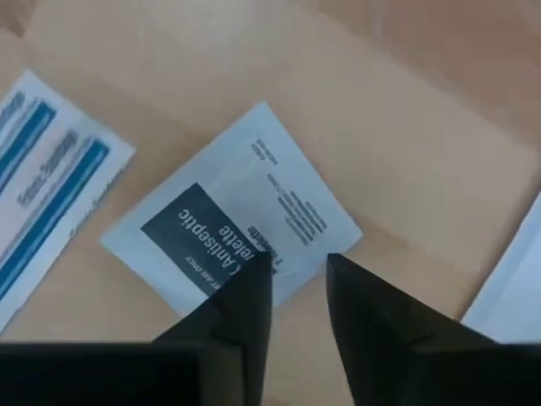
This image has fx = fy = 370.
**Question:** A crop window starts centred on the image; to bring it closer to the narrow white strip packet at (21,190), should it slide right or left?
**Answer:** Left

**Question:** In a left-right flipped copy of this picture, which side would the narrow white strip packet at (21,190) be on relative to the small white packet at (245,202), left or right?
**Answer:** Right

